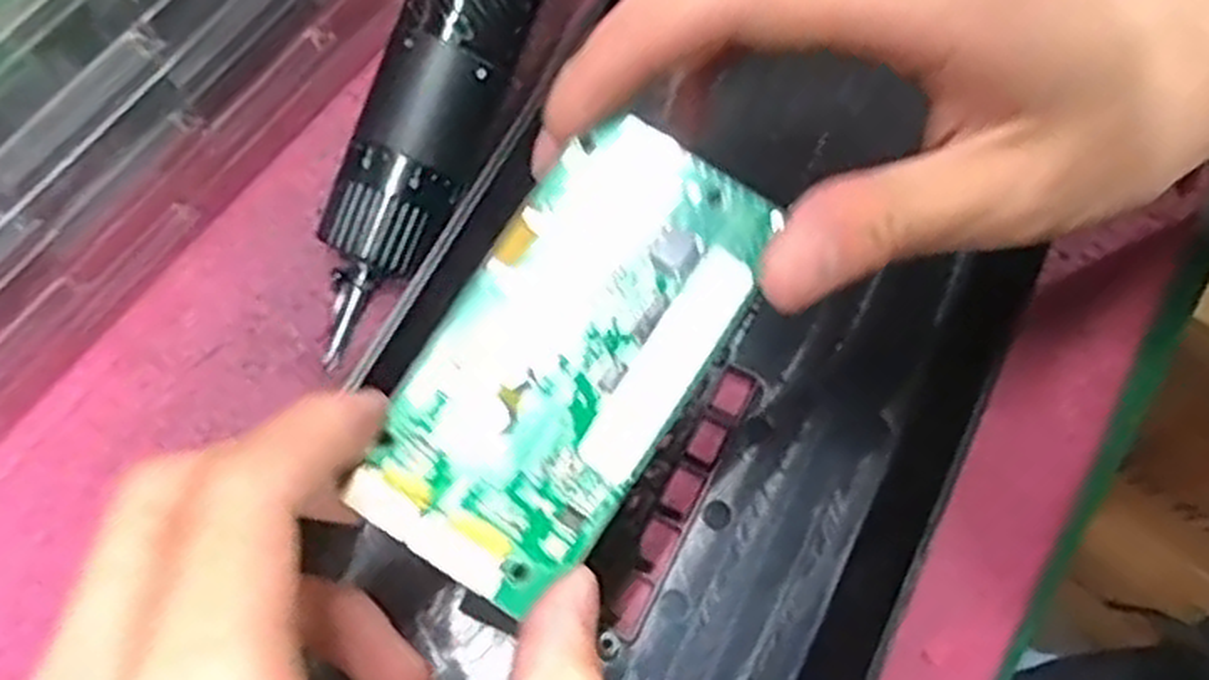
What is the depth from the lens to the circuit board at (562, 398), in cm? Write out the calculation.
Edge pixels: (696, 158), (430, 564)
Real span across the view ≈ 9.6 cm
Apparent span = √((696 − 430)² + (564 − 158)²) = 485 px
Focal length ≈ 1000 px
Depth = focal length × real span ÷ apparent span = 1000 × 9.6 ÷ 485 = 19.8 cm
